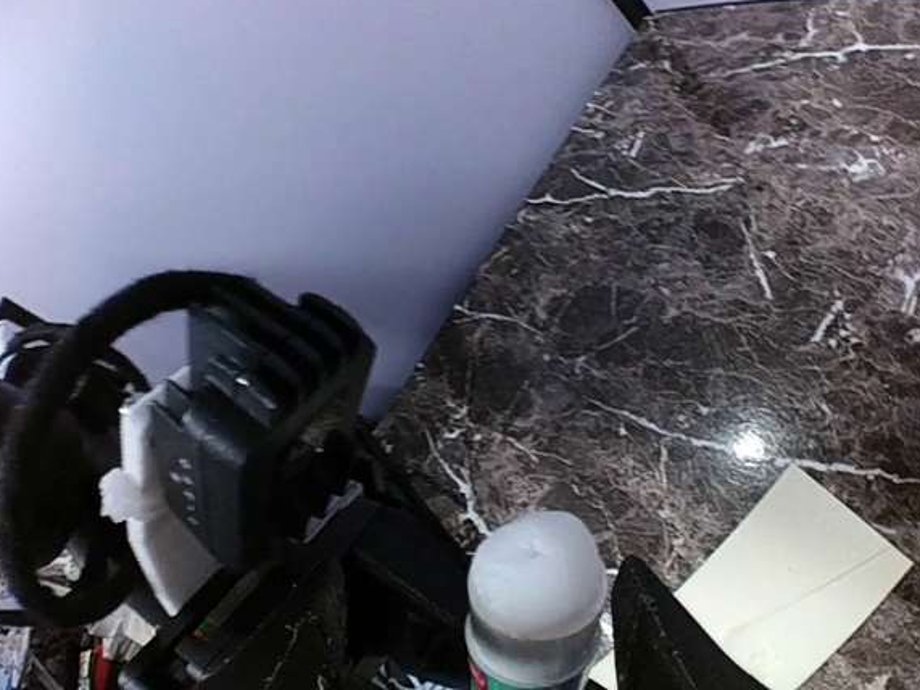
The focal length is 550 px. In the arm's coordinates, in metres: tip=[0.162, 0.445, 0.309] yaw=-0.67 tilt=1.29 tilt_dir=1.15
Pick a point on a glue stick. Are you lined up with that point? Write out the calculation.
Glue stick: pixel (535, 586)
Where the gripper would land, going straight down: (797, 637)
Offset right in the picture ≈ 0.023 m (as if seen from straight overhead; perspective puts the point's pixel left of the landing spot)
Offset up in the picture ≈ -0.007 m (as if seen from straight overhead; perspective puts the point's pixel above the landing spot)
Picture right, in the arm's axes = (cos(yaw), sin(yaw)) = (cos(-0.67), sin(-0.67)) = (0.784, -0.621)
Picture up, in the arm's axes = (-sin(yaw), cos(yaw)) = (0.621, 0.784)
Move = offset right × picture right + offset up × picture up = 0.023 × (0.784, -0.621) + (-0.007) × (0.621, 0.784) = (0.014, -0.020) m
Target = tip + move = (0.162, 0.445) + (0.014, -0.020) = (0.176, 0.425) m
Distance to move = √(0.014² + (-0.020)²) = 0.024 m
Lined up (within 0.02 m)? 0.024 ≥ 0.02, so no
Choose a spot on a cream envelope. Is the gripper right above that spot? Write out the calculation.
Cream envelope: pixel (804, 569)
Where the gripper would land, going straight down: (797, 637)
Offset right in the picture ≈ 0.013 m
Offset up in the picture ≈ 0.041 m
Picture right, in the arm's axes = (cos(yaw), sin(yaw)) = (cos(-0.67), sin(-0.67)) = (0.784, -0.621)
Picture up, in the arm's axes = (-sin(yaw), cos(yaw)) = (0.621, 0.784)
Move = offset right × picture right + offset up × picture up = 0.013 × (0.784, -0.621) + 0.041 × (0.621, 0.784) = (0.036, 0.024) m
Target = tip + move = (0.162, 0.445) + (0.036, 0.024) = (0.198, 0.469) m
Distance to move = √(0.036² + 0.024²) = 0.043 m
Lined up (within 0.02 m)? 0.043 ≥ 0.02, so no
